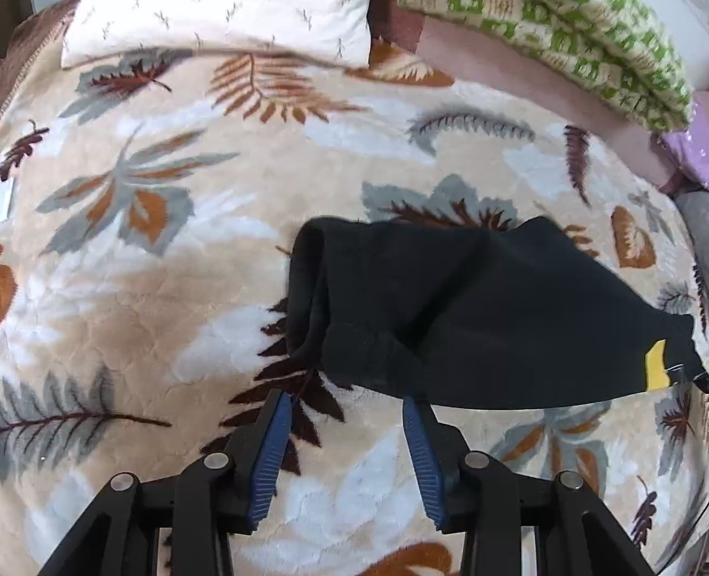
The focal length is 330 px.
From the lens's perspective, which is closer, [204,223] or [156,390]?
[156,390]

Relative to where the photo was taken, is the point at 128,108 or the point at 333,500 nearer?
the point at 333,500

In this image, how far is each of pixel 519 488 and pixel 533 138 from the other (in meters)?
0.441

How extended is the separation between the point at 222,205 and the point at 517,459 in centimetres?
26.6

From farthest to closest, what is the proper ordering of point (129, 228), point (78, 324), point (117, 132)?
point (117, 132)
point (129, 228)
point (78, 324)

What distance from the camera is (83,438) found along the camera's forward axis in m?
0.120

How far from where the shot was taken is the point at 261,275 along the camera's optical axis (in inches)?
7.52

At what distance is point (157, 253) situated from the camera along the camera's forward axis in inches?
7.11

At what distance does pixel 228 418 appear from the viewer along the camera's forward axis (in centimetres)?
15.2

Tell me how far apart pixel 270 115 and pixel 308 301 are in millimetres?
189

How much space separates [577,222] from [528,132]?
5.94 inches

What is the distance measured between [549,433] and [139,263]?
306 mm

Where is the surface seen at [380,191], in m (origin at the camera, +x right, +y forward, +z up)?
(0.021, 0.248, 0.075)

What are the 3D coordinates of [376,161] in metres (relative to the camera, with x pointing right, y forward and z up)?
(0.019, 0.264, 0.107)

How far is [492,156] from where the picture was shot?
312 mm

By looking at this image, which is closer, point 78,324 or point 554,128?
point 78,324

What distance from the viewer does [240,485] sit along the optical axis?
0.215 ft

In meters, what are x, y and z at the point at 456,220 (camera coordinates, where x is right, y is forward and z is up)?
(0.083, 0.256, 0.056)

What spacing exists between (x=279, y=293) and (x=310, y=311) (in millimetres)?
26

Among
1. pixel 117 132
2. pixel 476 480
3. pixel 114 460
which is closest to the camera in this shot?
pixel 476 480

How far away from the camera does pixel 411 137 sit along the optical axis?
29.1 cm

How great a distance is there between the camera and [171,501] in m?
0.059

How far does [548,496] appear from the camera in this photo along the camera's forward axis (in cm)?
6.2
